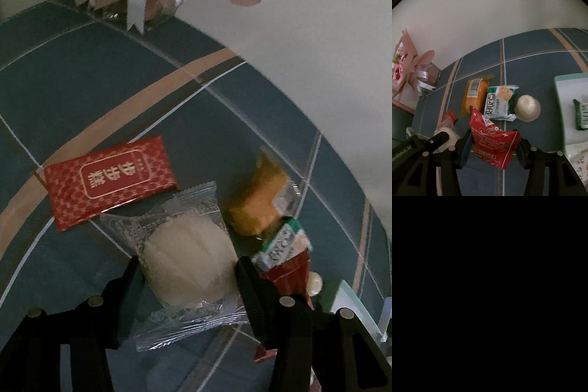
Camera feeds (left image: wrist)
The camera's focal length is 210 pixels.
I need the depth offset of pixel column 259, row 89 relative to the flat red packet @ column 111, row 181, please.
14.9 cm farther.

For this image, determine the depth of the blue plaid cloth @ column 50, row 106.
I'd say 17.3 cm.

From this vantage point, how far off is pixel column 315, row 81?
Depth: 29.9 cm.

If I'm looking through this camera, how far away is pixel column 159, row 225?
The camera is 11.3 cm from pixel column 159, row 225.

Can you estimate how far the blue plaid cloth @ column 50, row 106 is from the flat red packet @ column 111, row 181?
Estimated: 11.8 cm.

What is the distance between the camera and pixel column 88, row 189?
I'd say 16.1 cm.

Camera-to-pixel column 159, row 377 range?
That's 13.6 cm.

